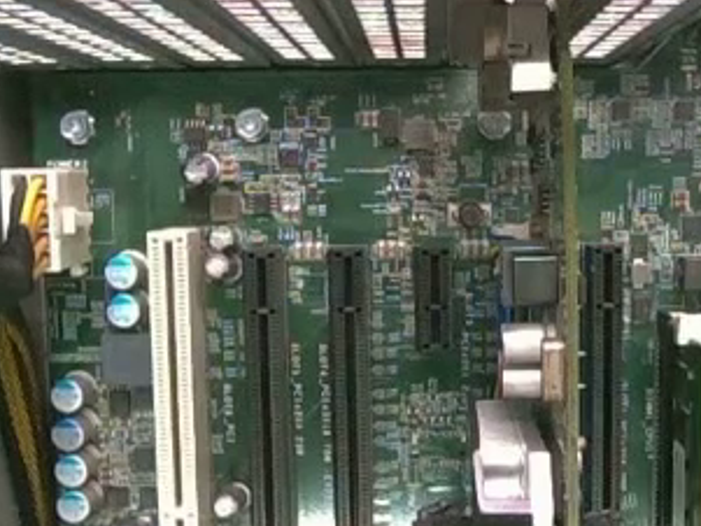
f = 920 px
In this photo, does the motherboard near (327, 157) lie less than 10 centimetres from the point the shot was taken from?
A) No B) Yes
A
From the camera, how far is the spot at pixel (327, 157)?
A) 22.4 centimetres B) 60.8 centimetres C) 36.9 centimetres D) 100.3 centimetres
A
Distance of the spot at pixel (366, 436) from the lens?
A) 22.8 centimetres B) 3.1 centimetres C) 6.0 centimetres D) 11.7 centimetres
A
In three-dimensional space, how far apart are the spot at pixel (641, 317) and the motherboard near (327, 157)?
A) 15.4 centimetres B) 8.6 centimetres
B
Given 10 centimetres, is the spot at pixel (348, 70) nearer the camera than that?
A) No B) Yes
A
